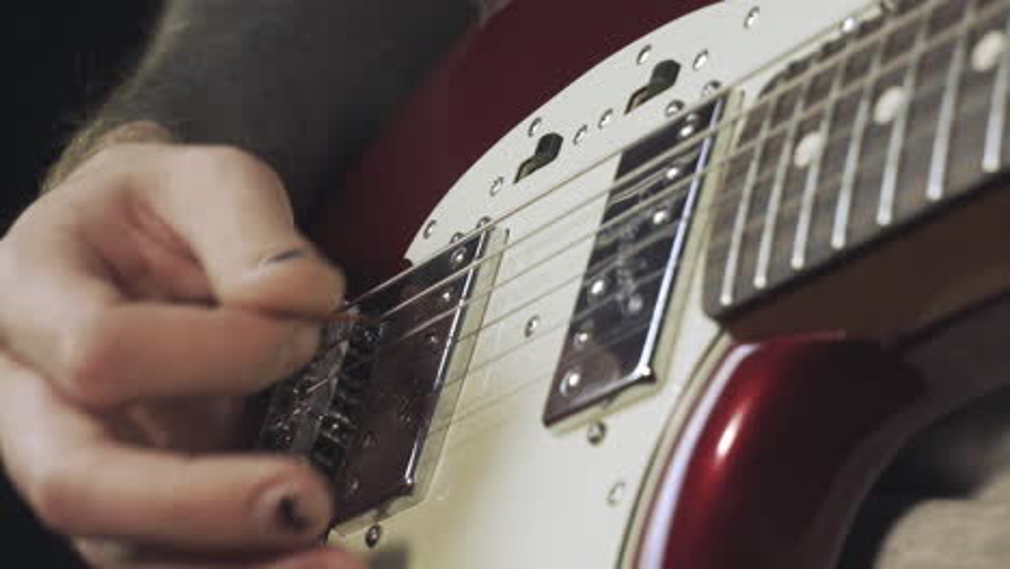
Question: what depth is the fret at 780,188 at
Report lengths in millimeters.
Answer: 392 millimeters

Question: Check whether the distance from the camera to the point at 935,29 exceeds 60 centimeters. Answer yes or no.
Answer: No

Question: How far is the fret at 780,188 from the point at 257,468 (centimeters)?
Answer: 13.6 centimeters

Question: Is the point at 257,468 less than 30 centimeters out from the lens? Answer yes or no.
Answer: No

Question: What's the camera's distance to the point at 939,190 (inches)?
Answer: 13.8 inches

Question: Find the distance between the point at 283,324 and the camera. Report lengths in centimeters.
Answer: 44.0 centimeters

